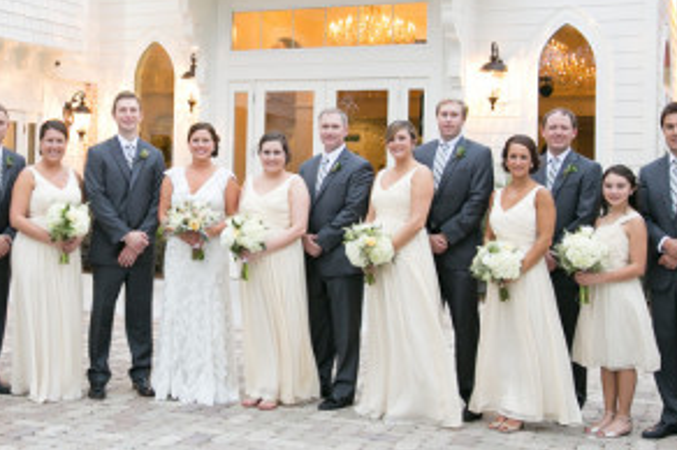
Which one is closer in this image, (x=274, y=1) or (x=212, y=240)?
(x=212, y=240)

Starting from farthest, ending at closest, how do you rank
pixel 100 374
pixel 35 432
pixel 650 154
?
pixel 650 154
pixel 100 374
pixel 35 432

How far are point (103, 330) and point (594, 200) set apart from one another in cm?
351

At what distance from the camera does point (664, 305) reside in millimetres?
6992

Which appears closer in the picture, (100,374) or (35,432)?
(35,432)

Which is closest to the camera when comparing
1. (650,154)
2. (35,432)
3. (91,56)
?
(35,432)

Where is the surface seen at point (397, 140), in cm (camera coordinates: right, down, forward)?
(39, -58, 720)

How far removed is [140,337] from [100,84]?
9129 millimetres

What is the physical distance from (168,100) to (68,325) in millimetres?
8981

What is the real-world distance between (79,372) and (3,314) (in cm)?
69

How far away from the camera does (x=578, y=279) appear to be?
691cm

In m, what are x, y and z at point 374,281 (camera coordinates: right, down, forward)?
(0.23, 0.38, 7.19)

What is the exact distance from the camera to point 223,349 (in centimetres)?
749

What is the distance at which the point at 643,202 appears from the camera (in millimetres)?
7074

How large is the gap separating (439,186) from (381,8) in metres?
7.85

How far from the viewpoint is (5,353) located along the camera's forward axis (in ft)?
29.4

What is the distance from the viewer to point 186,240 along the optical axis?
24.3 feet

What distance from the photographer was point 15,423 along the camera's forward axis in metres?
6.54

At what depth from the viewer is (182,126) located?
1556cm

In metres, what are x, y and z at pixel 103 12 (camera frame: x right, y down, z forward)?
(-3.70, -3.34, 16.04)

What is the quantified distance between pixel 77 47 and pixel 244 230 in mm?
8926

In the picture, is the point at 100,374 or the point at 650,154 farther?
the point at 650,154

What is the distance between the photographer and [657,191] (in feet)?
22.9
